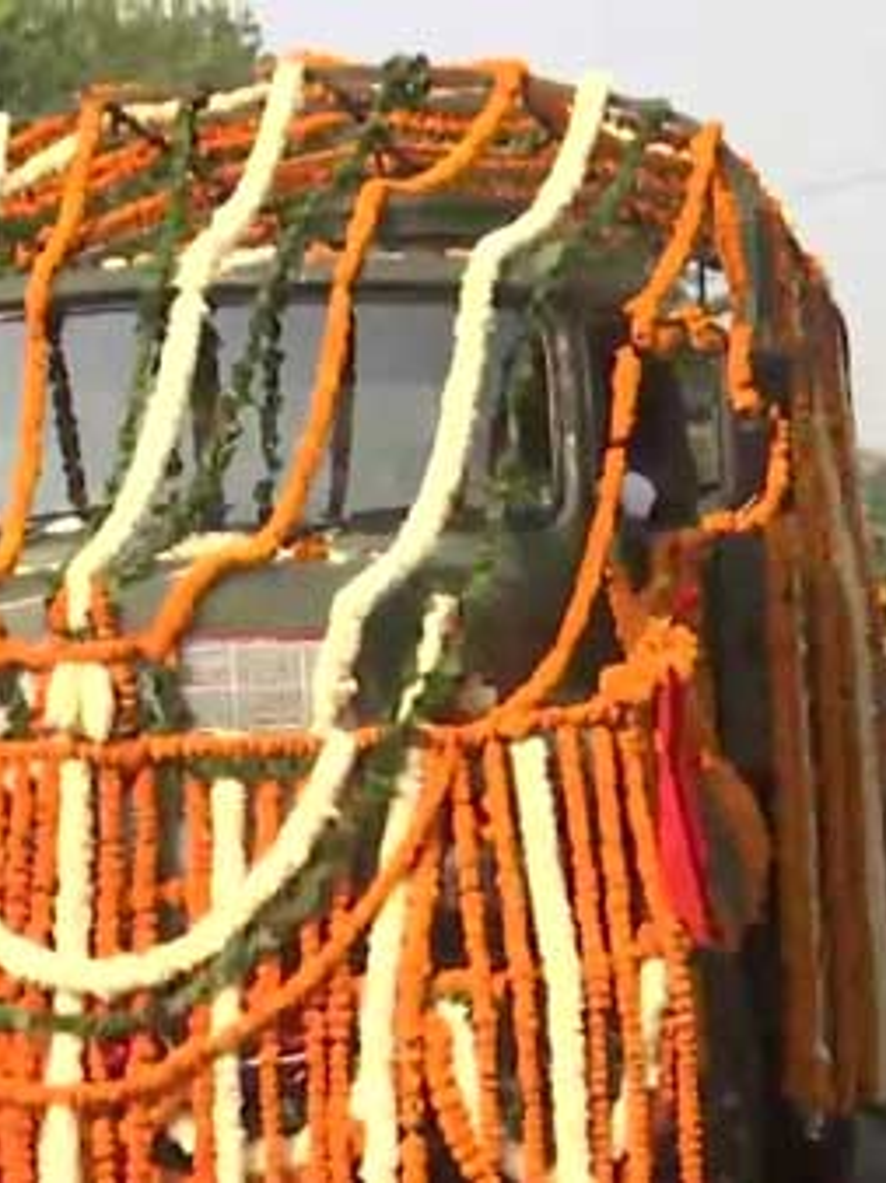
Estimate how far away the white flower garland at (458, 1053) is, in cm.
1314.1
